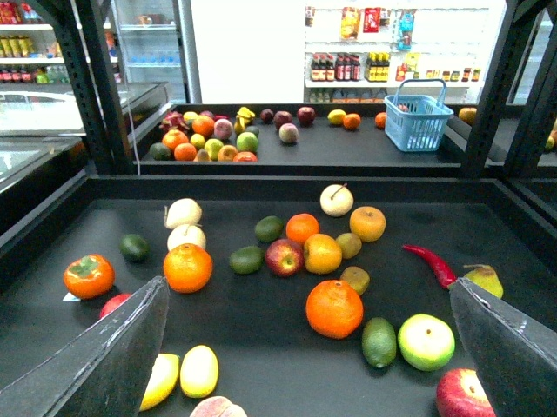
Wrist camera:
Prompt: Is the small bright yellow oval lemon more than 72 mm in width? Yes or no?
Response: No.

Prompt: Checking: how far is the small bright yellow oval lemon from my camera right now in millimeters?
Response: 492

